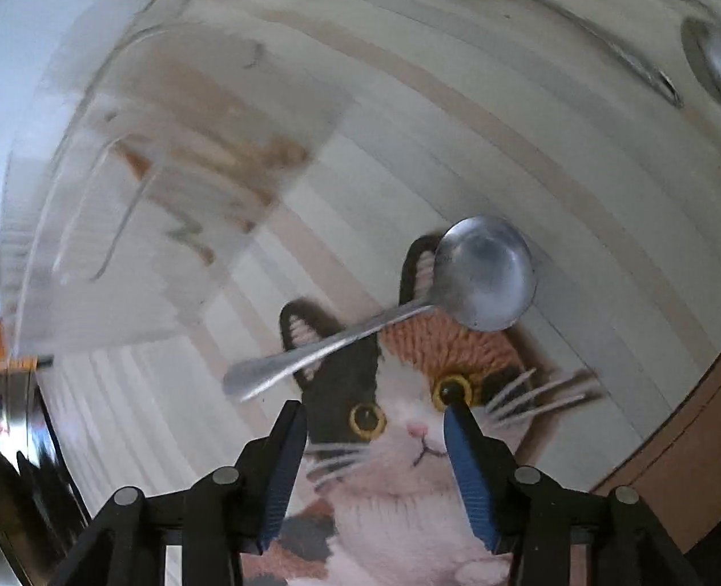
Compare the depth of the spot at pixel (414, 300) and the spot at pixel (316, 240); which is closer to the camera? spot at pixel (414, 300)
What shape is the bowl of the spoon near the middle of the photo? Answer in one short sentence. The bowl of the spoon is round.
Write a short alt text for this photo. Metal spoon on a cat-print surface
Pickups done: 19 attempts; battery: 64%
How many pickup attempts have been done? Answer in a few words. 19 attempts
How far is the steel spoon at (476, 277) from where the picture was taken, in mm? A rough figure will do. 134
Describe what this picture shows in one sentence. A metal spoon lies across a picture of a calico cat on a striped surface, with black gripper fingers at the bottom and a clear plastic container at the upper left.
